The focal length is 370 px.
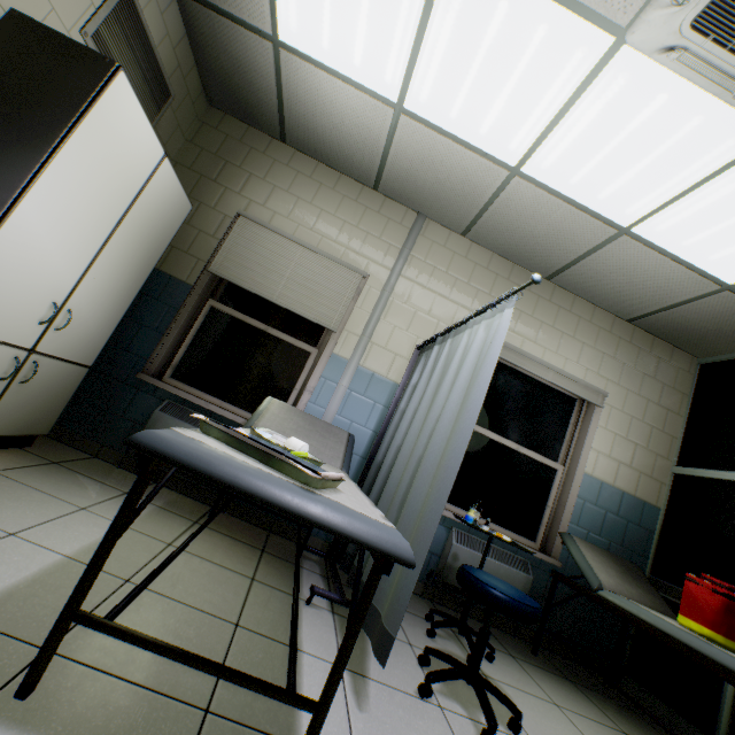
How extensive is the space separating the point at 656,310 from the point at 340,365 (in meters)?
3.14

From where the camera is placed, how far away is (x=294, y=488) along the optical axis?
1.00 m

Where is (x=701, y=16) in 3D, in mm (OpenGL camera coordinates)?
(1484, 1561, -1635)

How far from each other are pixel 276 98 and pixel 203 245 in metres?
1.40

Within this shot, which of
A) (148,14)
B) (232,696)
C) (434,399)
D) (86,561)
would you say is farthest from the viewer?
(148,14)

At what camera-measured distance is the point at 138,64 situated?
8.62 ft

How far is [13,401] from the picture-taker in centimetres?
215

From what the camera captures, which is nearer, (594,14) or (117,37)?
(594,14)

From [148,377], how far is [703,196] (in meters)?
4.21

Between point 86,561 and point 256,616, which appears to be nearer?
point 86,561

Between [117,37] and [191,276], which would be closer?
[117,37]

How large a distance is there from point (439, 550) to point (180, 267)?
3.42 m

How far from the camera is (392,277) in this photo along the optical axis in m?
3.55

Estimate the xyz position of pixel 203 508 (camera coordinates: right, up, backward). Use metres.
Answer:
(-1.28, -1.10, -2.88)

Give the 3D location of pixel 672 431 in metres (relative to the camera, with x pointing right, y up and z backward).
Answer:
(3.19, -0.67, -3.84)

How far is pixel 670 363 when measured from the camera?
3973 mm

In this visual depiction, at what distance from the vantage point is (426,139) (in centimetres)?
290

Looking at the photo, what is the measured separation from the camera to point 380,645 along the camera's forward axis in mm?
1460

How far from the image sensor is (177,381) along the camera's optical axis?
127 inches

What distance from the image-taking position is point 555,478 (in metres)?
3.66

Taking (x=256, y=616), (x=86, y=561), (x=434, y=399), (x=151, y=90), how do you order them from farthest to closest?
(x=151, y=90)
(x=434, y=399)
(x=256, y=616)
(x=86, y=561)

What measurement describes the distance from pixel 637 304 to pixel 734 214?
4.21 feet

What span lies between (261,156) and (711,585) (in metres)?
4.74
